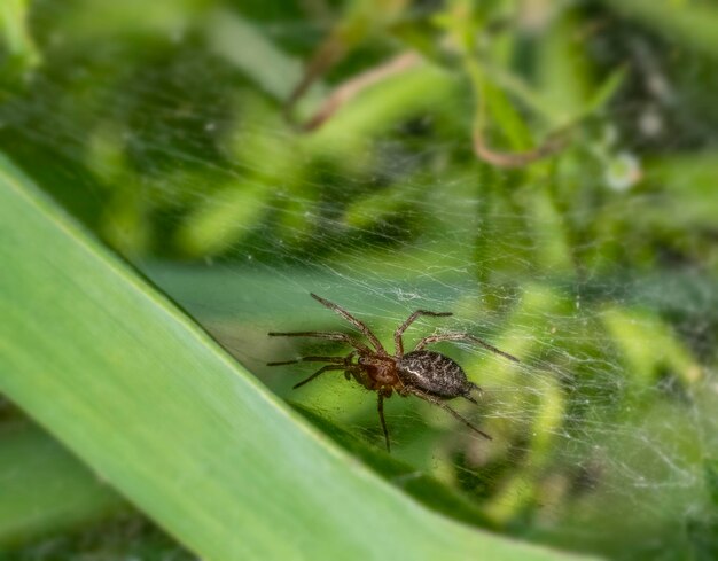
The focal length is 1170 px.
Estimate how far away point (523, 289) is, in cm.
10.9
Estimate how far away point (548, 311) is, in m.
0.108
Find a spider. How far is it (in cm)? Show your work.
Pixel: (398, 367)
Edges: (270, 335), (517, 360)
Apparent size = sqrt((517 - 270)**2 + (360 - 335)**2) = 248 px
Physical size ~ 2.3 cm
Distance = focal length * physical size / apparent size = 1170 * 2.3 / 248 = 10.9 cm
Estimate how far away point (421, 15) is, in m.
0.149
